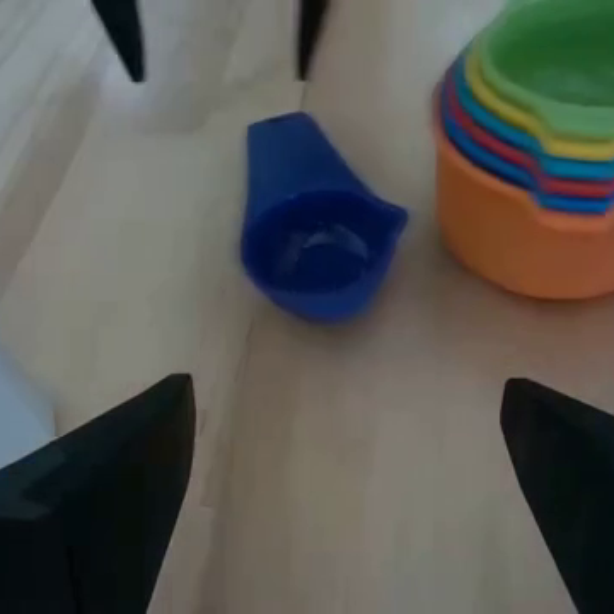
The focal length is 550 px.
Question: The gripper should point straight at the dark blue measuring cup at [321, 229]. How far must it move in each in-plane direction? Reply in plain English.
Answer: 0.7 centimetres to the left and 1.6 centimetres up, then it's aligned.

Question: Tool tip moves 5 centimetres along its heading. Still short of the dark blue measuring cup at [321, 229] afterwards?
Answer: yes

